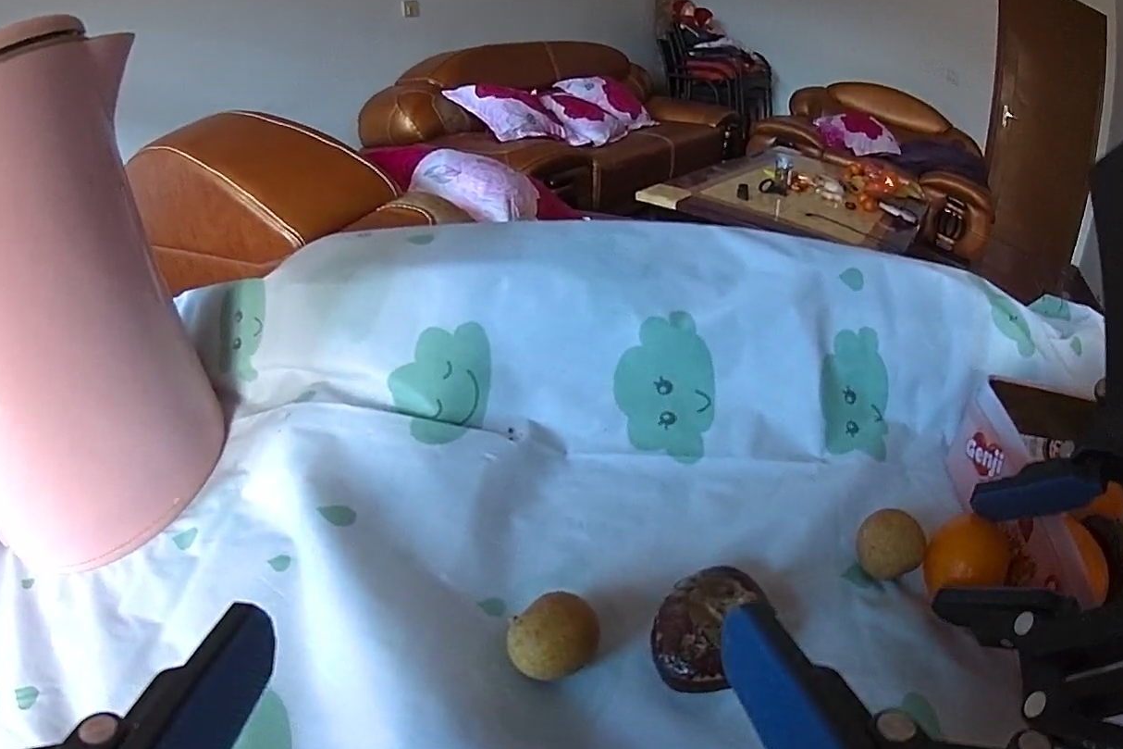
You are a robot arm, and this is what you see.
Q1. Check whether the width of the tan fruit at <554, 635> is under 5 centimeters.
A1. yes

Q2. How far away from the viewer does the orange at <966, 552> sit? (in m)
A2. 0.144 meters

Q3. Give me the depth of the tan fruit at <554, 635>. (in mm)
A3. 149 millimeters

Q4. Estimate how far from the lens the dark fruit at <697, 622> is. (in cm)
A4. 14.7 centimeters

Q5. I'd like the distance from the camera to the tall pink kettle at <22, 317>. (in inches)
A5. 5.7 inches

